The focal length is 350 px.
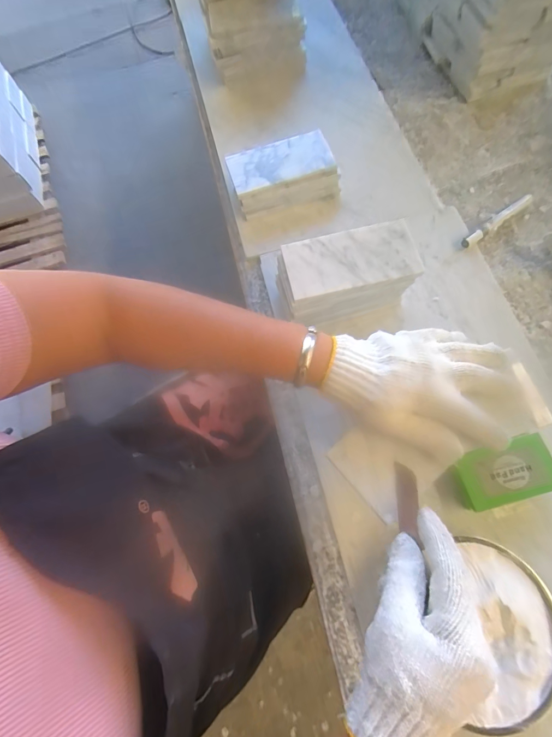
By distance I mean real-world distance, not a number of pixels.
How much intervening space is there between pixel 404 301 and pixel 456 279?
84 millimetres

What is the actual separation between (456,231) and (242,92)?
462 millimetres

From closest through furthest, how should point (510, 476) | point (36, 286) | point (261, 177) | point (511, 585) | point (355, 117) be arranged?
point (36, 286) → point (511, 585) → point (510, 476) → point (261, 177) → point (355, 117)

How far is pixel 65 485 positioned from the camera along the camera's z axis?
213 mm

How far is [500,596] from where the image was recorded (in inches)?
12.77

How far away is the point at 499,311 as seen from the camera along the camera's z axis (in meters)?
0.473

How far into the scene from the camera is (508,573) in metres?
0.331

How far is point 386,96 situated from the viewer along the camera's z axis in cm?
62.2

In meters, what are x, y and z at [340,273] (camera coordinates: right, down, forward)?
(0.076, -0.110, 0.407)

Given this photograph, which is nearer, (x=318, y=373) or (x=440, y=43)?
(x=318, y=373)

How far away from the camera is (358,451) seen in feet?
1.008

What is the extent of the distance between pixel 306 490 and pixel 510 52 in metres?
0.728

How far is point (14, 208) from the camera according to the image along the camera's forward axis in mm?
1241

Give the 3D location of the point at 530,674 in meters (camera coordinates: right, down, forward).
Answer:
(0.226, 0.271, 0.310)

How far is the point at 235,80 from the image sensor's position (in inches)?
24.32

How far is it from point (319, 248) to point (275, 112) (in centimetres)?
42.1

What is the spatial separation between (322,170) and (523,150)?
33.6 cm

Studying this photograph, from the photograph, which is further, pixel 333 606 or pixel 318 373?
pixel 333 606

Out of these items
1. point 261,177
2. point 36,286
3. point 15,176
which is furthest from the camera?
point 15,176

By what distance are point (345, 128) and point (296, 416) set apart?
0.483 m

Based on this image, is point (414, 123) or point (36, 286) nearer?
point (36, 286)

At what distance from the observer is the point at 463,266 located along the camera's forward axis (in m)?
0.488

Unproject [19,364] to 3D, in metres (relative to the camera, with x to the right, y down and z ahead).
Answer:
(-0.168, -0.002, 0.228)
